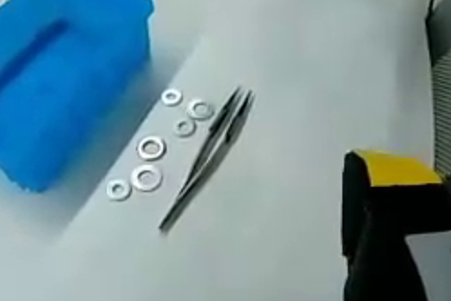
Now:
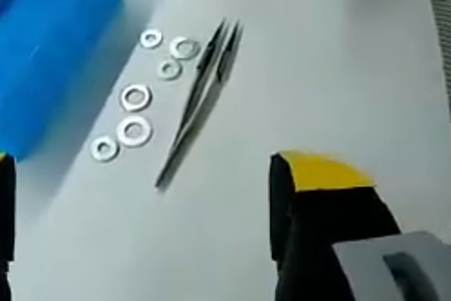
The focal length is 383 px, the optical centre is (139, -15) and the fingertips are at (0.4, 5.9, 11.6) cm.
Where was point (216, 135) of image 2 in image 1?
[219, 189]
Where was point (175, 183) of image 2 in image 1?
[176, 227]
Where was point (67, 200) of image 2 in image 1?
[81, 230]
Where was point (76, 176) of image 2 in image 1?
[91, 211]
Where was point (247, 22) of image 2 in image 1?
[259, 91]
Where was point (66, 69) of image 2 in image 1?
[91, 115]
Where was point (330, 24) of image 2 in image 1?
[338, 96]
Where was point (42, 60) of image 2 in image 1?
[70, 104]
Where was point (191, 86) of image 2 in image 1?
[201, 144]
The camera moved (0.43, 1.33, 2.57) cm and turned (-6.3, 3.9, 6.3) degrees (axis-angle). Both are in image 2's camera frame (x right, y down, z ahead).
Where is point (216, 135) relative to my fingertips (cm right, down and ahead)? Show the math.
Match in image 1: (219, 189)
Lens distortion: too large to triangulate
Estimated depth: about 19.8 cm
Right of the camera: about 4.3 cm
Down from the camera: about 8.3 cm
From the fingertips = (right, down, depth) - fingertips = (4.3, 8.3, 19.8) - (0.4, 5.9, 11.6) = (3.9, 2.4, 8.2) cm
Would the fingertips close on that exact spot? no
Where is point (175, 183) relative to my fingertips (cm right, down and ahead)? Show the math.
Match in image 1: (176, 227)
Lens distortion: too large to triangulate
Estimated depth: about 18.0 cm
Right of the camera: about 1.8 cm
Down from the camera: about 10.3 cm
From the fingertips = (right, down, depth) - fingertips = (1.8, 10.3, 18.0) - (0.4, 5.9, 11.6) = (1.4, 4.4, 6.4) cm
Would the fingertips close on that exact spot? no
